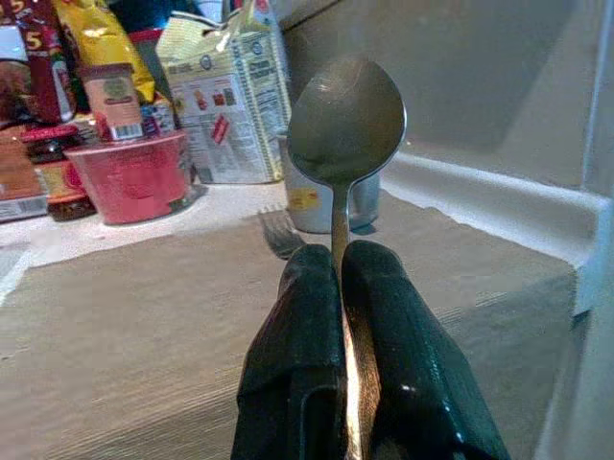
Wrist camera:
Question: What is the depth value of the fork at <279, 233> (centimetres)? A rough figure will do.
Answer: Depth: 32 cm.

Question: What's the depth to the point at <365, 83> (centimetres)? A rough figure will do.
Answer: That's 13 cm.

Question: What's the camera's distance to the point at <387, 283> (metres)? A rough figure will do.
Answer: 0.08 m, roughly.

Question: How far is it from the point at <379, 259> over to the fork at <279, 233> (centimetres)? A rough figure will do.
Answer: My estimate is 24 cm.

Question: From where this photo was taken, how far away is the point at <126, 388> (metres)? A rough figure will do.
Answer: I'd estimate 0.17 m.

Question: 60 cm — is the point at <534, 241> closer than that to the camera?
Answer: Yes.

